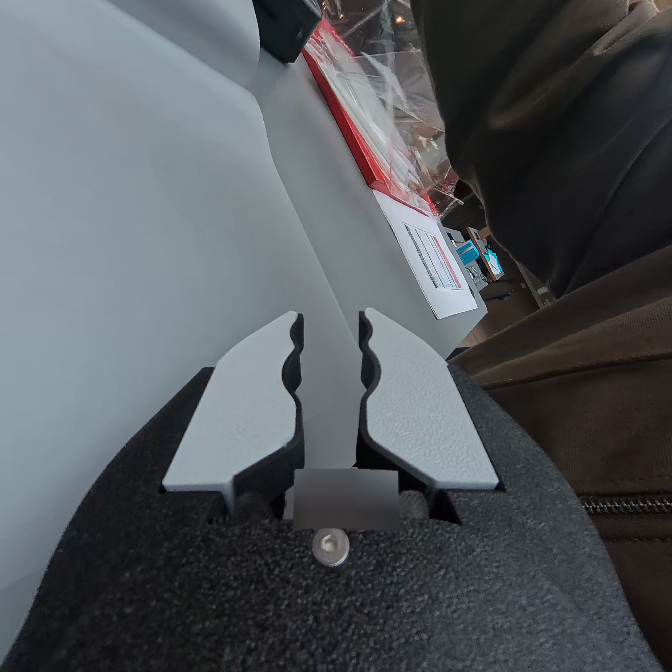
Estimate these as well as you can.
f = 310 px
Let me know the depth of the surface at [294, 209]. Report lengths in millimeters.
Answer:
The camera is 272 mm from the surface at [294, 209].
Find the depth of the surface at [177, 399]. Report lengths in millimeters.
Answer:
Approximately 82 mm.
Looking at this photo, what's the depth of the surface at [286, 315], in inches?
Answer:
4.7 in or so.
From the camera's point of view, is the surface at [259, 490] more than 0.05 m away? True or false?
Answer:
true
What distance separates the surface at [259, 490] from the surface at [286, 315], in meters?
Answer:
Just about 0.067 m.
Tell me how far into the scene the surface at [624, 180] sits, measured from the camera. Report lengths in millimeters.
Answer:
Roughly 231 mm from the viewpoint.
